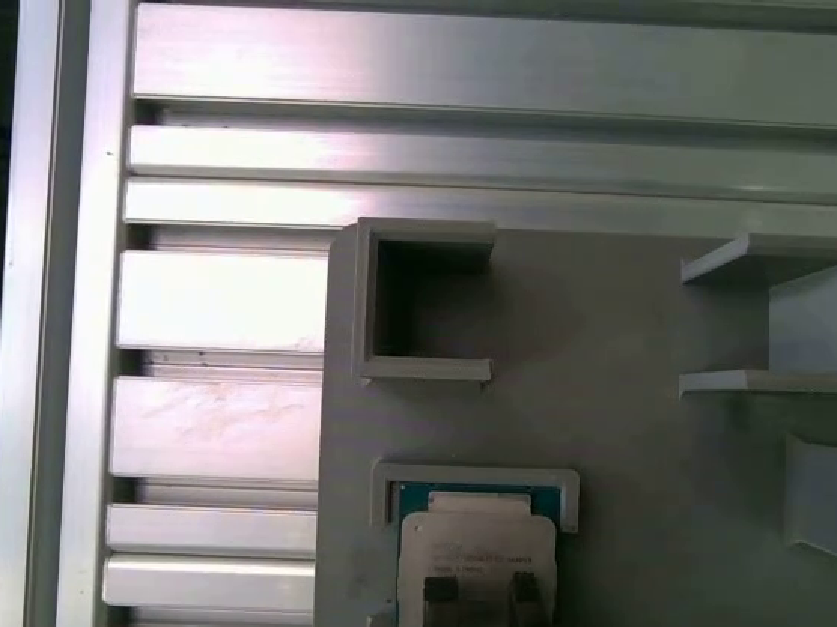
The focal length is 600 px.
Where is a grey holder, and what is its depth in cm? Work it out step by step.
Position in the image: (819, 281)
Edge pixels: (778, 236), (779, 391)
Apparent span = sqrt((779 - 778)^2 + (391 - 236)^2) = 155 px
True span: about 3.8 cm
Distance from the camera = focal length * true span / apparent span = 600 * 3.8 / 155 = 14.7 cm
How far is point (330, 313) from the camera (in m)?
0.182
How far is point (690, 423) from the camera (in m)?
0.181
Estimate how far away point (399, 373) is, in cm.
14.1
